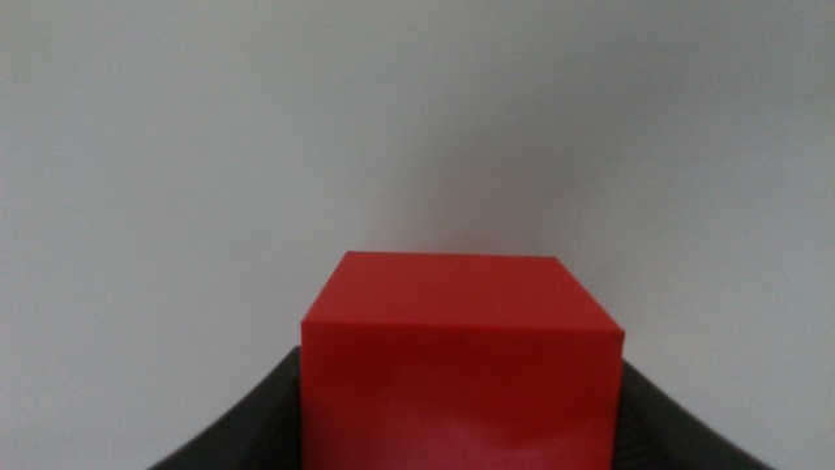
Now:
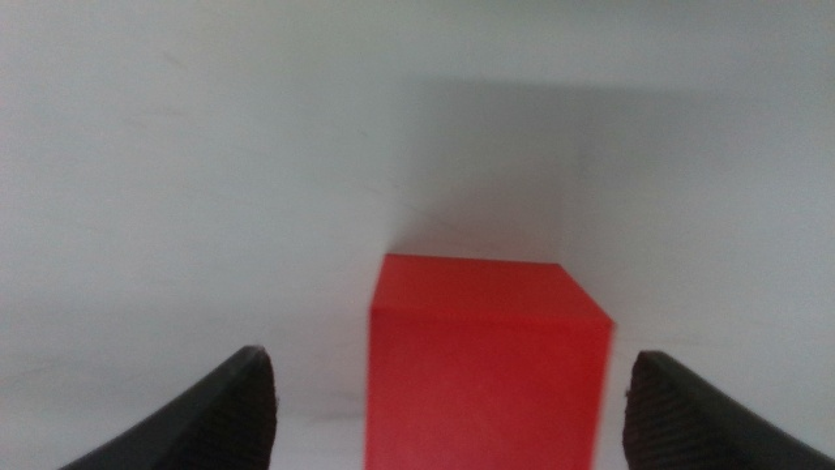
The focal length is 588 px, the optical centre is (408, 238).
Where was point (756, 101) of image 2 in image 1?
[122, 238]
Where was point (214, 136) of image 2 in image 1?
out of view
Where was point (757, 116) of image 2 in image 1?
[127, 253]
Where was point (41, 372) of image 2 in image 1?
out of view
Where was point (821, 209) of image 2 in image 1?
[212, 337]
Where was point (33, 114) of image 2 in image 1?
out of view
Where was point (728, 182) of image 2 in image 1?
[113, 315]
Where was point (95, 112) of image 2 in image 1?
out of view
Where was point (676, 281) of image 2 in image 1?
[86, 411]
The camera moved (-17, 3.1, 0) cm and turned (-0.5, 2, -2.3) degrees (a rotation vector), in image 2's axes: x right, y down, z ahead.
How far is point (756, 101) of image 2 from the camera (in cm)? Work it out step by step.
Same point in image 1: (122, 238)
Lens distortion: small
Without the rotation = (122, 238) rotated by (0.5, -2, 2.3) degrees = (96, 221)
Shift in x = 96 - 756 = -660 px
Pixels from centre = 96 - 408 = -312 px
Depth = (focal length * move right - pixels from centre * move ahead) / shift = (588 * (-17) - (-312) * 0) / (-660) = (-9996 - 0) / (-660) = -9996 / (-660) = 15.1 cm
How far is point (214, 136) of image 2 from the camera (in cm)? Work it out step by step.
Same point in image 1: out of view, so can't triangulate
Depth ≈ 15.3 cm
